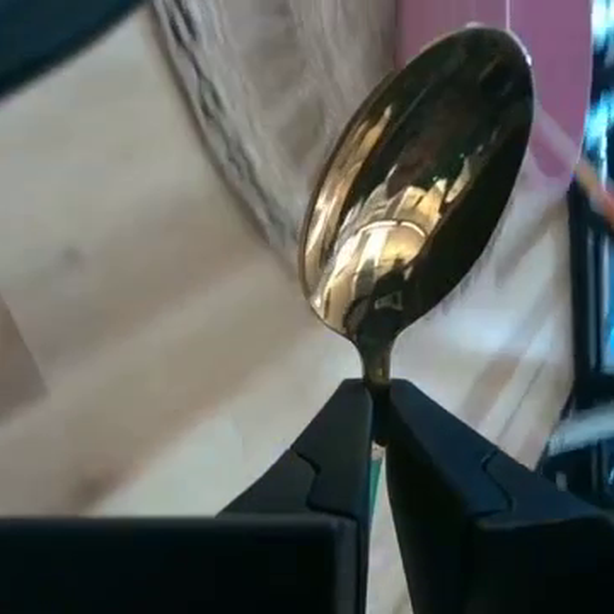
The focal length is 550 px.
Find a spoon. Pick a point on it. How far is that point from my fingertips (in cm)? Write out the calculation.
Where the fingertips would meet: at (379, 408), depth ≈ 11.0 cm
Spoon: at (410, 202), depth ≈ 10.6 cm
Ahead = object depth - fingertip depth = 10.6 - 11.0 = -0.4 cm
Right of the fingertips ≈ 0.6 cm
Down from the fingertips ≈ -4.0 cm
Total distance = √(ahead² + right² + down²) = √((-0.4)² + 0.6² + (-4.0)²) = 4.1 cm
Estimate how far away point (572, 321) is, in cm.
66.6
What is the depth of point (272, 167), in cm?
22.8
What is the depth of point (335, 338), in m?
0.28
